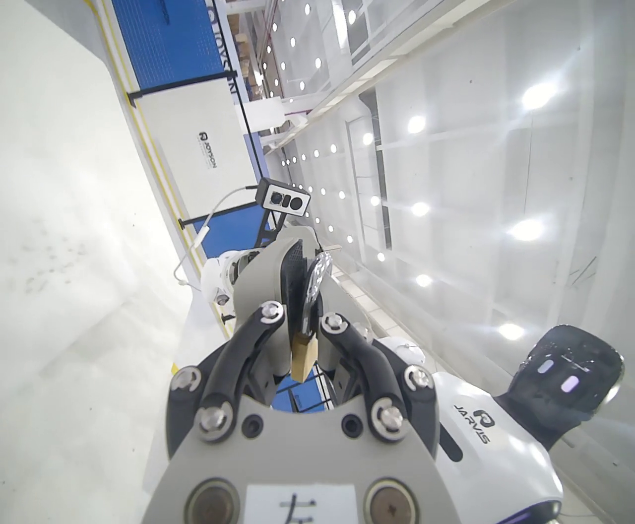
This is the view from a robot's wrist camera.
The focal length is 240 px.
Between the spot at (434, 30) and the spot at (92, 153), which is further from where the shot was taken?
Answer: spot at (434, 30)
Measure the spot at (447, 210) to the spot at (92, 153), straight line. Answer in cm. Just the number.
Answer: 878
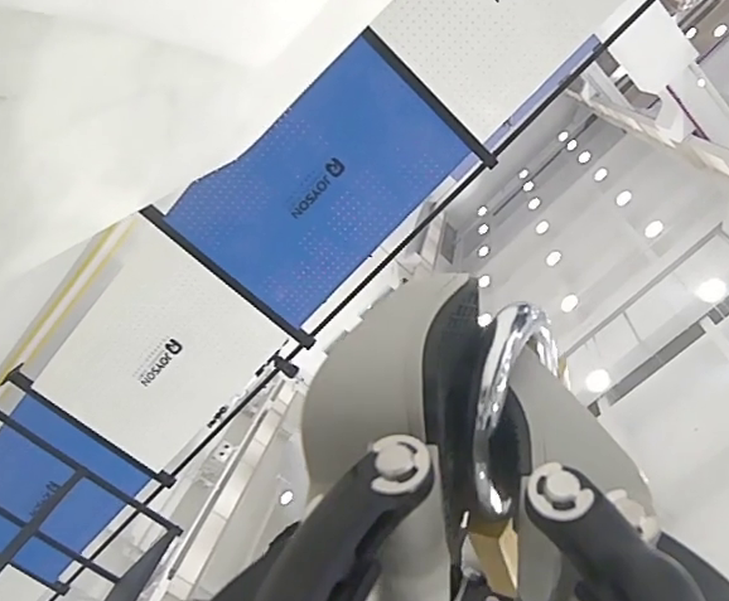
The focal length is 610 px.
Between the spot at (80, 324) and the spot at (627, 231), which is further from where the shot was taken?
Answer: spot at (627, 231)
Measure the spot at (627, 231) to the spot at (328, 35), straight line. Answer in cm. Just the number.
Answer: 1175
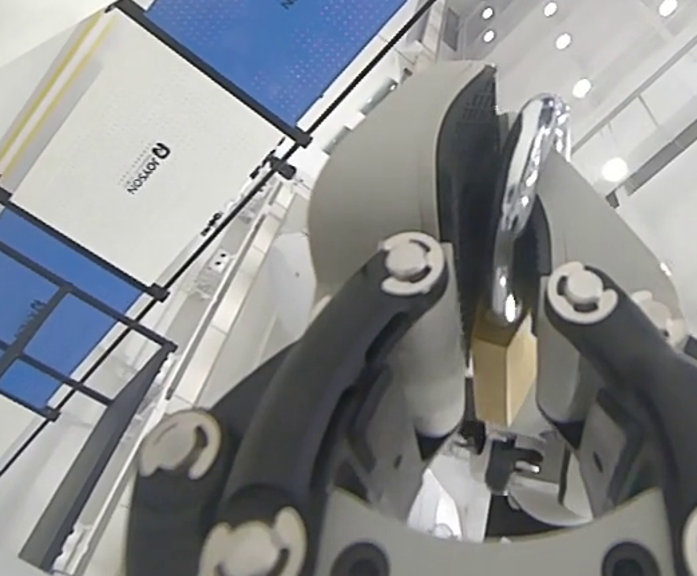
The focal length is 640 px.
Between the spot at (113, 201) and the spot at (620, 20), which is further from where the shot was taken?
Answer: spot at (620, 20)
Measure the spot at (113, 201) to the spot at (35, 180), straight line. Answer in cm. Just the number.
Answer: 48
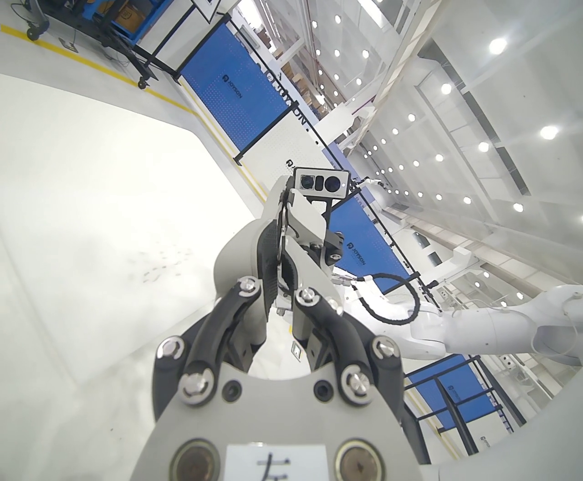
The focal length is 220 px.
Between the spot at (230, 64) and the spot at (149, 289), which is further from where the shot was taken?
Answer: spot at (230, 64)
Measure the spot at (148, 290) to the spot at (50, 348), straight line. Answer in cm. Just the number.
Answer: 11
